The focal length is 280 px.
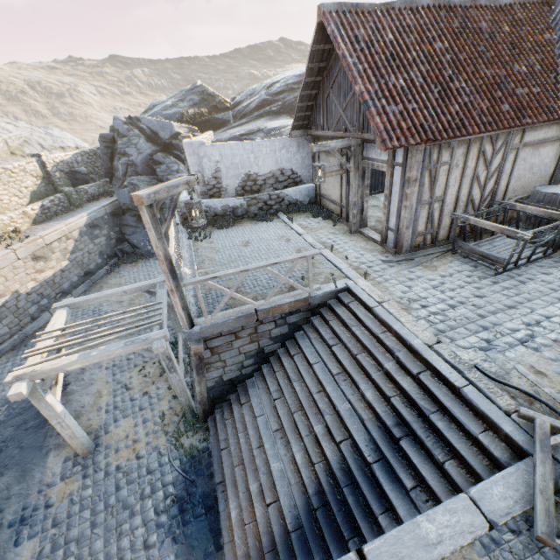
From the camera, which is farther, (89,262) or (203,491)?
(89,262)

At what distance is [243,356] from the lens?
7152mm

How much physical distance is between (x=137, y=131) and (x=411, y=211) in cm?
1909

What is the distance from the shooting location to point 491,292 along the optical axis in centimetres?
621

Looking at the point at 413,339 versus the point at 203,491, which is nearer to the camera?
the point at 413,339

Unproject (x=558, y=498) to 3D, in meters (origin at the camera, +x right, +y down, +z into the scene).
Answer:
(2.91, 2.28, 2.92)

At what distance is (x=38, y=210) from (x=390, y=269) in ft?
60.7

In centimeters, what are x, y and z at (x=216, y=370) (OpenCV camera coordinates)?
(-160, 229, 707)

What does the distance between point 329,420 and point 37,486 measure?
24.4 ft

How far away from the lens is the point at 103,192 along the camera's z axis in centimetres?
1981

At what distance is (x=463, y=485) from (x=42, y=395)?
8.05 meters

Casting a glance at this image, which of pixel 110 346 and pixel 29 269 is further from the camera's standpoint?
pixel 29 269

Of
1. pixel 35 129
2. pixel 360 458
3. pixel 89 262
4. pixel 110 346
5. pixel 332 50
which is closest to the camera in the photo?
pixel 360 458

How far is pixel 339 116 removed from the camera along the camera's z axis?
855 centimetres

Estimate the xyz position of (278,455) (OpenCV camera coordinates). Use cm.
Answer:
(-3, 366, 584)

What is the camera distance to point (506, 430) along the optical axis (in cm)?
370

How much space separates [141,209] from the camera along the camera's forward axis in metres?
4.80

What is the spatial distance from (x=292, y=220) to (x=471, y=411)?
340 inches

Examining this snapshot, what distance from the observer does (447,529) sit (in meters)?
2.96

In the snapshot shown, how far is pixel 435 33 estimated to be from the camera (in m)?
7.49

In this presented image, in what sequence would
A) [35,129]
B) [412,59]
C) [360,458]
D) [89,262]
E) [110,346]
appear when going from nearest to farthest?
[360,458] → [110,346] → [412,59] → [89,262] → [35,129]

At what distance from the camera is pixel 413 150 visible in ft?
21.6

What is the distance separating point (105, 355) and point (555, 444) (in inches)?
305
